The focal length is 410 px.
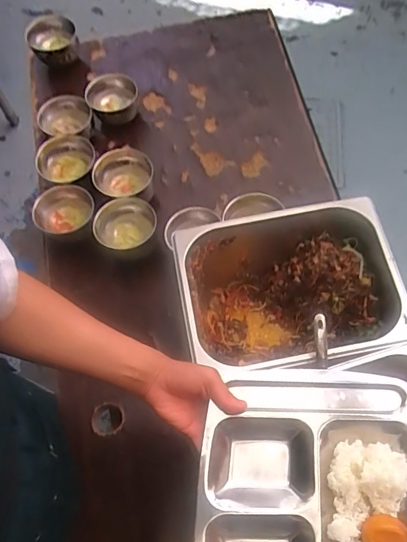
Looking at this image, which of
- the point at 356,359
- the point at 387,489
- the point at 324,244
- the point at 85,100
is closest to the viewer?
the point at 387,489

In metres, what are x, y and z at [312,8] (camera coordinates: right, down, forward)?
(0.613, -1.239, 2.629)

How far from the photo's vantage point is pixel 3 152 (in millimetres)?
2316

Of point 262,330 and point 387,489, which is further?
point 262,330

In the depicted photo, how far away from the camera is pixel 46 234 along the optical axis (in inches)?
34.73

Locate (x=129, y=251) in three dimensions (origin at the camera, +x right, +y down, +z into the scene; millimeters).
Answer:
(-132, -12, 875)

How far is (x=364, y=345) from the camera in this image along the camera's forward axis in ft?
1.815

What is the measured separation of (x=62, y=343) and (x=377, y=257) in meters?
0.489

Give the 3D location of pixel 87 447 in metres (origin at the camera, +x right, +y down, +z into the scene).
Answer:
(-0.197, 0.307, 0.670)

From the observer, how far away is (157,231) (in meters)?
0.877

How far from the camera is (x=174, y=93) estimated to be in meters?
1.158

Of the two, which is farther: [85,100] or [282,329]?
[85,100]

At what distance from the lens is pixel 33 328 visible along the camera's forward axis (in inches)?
17.59

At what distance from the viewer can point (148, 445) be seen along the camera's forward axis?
0.667 m

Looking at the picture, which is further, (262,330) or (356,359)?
(262,330)

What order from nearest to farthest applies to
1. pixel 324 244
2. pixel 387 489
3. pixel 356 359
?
pixel 387 489, pixel 356 359, pixel 324 244

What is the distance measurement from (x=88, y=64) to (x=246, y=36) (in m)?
0.403

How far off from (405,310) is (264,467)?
324 millimetres

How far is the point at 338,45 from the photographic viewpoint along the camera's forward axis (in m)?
2.387

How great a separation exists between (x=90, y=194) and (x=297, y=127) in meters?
0.481

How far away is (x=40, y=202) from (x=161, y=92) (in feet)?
1.385

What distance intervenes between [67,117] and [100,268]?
0.409 meters

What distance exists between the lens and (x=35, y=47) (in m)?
1.240
